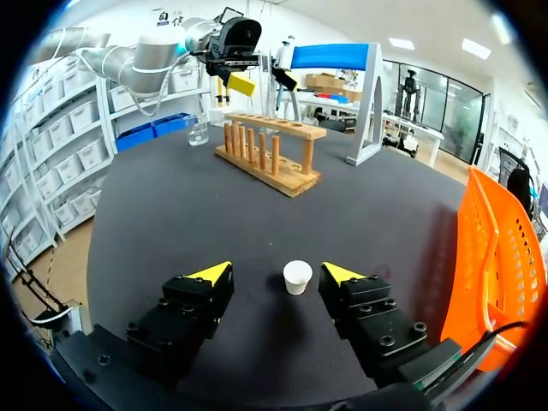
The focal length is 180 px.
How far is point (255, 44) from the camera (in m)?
0.235
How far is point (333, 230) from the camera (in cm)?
19.6
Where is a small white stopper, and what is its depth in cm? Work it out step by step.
Location: (297, 276)
Endpoints: (283, 277), (311, 277)
Apparent size = 311 − 283 = 28 px
Actual size ≈ 2.0 cm
Depth = focal length × actual size ÷ apparent size = 180 × 2.0 ÷ 28 = 12.9 cm
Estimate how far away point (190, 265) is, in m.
0.156
